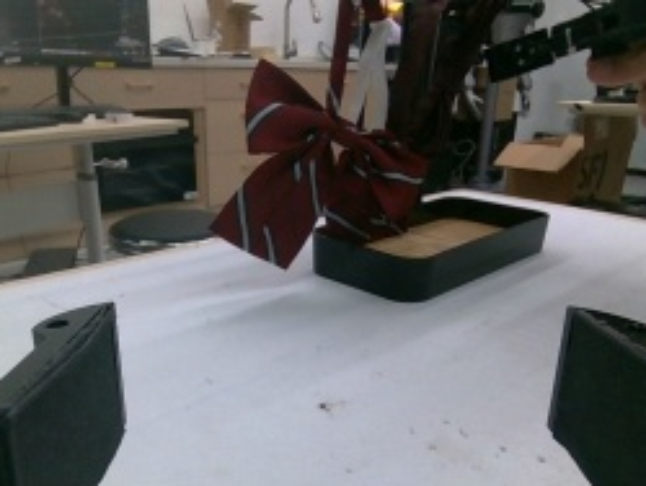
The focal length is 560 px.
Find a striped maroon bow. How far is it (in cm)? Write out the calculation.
Pixel: (355, 187)
Edge pixels: (264, 160), (417, 201)
Apparent size = sqrt((417 - 264)^2 + (201 - 160)^2) = 158 px
Actual size: about 10.4 cm
Distance = focal length * actual size / apparent size = 560 * 10.4 / 158 = 36.9 cm
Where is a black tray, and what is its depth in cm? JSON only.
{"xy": [401, 277], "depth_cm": 35.6}
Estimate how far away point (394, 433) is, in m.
0.230
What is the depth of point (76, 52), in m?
1.745
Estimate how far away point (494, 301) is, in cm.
36.4
